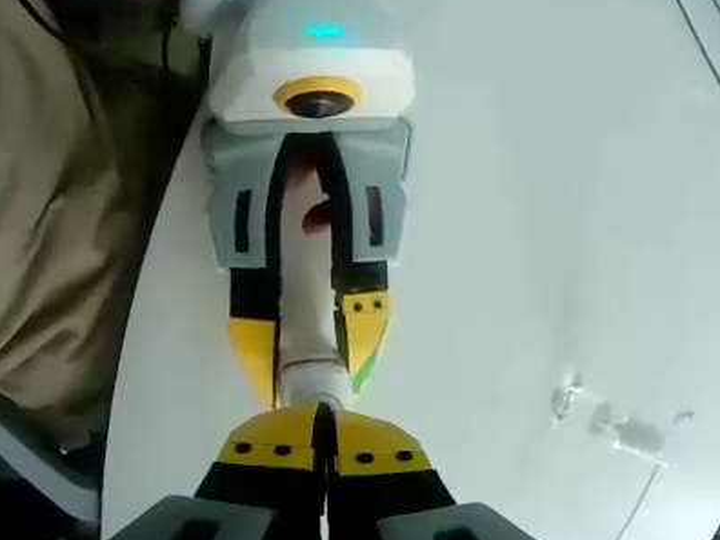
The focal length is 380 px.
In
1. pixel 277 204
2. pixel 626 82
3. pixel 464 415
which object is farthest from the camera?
pixel 626 82

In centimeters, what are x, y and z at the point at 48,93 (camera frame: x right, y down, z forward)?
(-20.6, -11.0, 17.2)

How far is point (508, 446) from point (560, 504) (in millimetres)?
125

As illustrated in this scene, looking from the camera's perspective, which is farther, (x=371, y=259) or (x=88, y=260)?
(x=88, y=260)

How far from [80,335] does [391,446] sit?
0.237 m

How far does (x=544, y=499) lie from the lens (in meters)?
0.284

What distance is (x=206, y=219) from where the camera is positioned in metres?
0.218

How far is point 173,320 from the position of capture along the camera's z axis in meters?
0.216

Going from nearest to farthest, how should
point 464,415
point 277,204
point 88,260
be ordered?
point 277,204
point 88,260
point 464,415

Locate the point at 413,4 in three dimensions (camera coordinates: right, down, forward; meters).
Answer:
(0.044, -0.198, 0.239)

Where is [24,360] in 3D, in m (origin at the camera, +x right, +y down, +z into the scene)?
(-0.245, 0.078, 0.200)

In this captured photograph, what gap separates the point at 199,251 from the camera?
218mm

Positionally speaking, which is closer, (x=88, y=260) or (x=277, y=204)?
(x=277, y=204)

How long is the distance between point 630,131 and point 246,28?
0.363m

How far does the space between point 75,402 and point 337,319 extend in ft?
0.807

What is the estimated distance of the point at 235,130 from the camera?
139 mm

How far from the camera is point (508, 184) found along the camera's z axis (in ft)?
0.848

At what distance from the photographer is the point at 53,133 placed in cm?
18.2

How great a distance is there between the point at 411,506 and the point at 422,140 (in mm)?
223

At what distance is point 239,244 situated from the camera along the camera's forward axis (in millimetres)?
155

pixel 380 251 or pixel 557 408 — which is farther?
pixel 557 408

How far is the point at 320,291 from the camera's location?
23.4 centimetres

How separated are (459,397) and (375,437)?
185 mm
